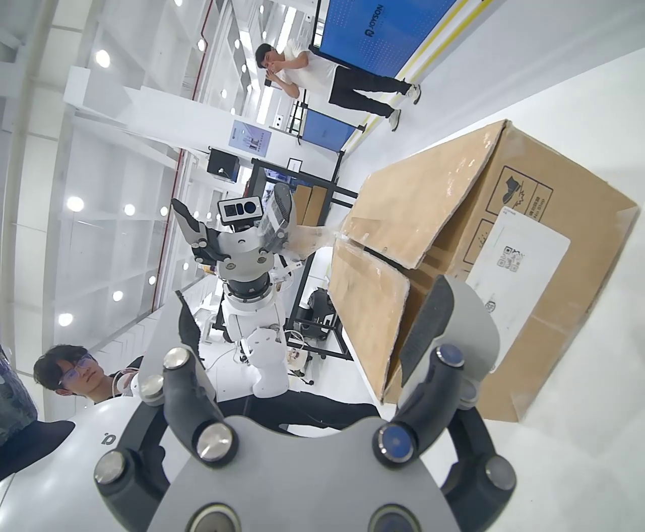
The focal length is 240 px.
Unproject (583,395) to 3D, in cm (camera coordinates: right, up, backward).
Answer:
(23.5, -12.0, -19.8)

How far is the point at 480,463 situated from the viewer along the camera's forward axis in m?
0.061

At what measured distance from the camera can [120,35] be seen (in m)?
3.082

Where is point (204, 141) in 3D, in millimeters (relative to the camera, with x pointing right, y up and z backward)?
(-1831, 1875, -3788)

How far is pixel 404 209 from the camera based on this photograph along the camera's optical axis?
26.8cm

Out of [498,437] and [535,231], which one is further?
[498,437]

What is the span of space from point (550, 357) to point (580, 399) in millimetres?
40

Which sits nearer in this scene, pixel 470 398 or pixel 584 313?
pixel 470 398

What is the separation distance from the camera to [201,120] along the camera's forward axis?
12.148 ft

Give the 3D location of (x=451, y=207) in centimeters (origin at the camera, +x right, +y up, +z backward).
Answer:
(10.2, 4.1, -18.7)

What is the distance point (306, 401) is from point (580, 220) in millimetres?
1084

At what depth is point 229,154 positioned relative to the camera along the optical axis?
12.532 ft

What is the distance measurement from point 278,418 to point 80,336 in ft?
13.992

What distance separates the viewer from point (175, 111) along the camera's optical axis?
11.954ft

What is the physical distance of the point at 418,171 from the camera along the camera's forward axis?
26.9cm

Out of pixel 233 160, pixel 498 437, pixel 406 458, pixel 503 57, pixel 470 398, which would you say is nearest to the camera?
pixel 406 458

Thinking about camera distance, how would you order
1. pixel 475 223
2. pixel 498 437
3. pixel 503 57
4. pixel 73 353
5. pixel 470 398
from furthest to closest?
pixel 503 57 → pixel 73 353 → pixel 498 437 → pixel 475 223 → pixel 470 398

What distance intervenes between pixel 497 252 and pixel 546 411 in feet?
0.586

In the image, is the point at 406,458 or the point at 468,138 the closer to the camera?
the point at 406,458

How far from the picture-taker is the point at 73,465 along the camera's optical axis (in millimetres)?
304

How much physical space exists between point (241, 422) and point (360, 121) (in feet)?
13.041

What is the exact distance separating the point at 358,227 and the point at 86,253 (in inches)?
186.19

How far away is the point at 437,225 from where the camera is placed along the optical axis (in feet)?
0.647
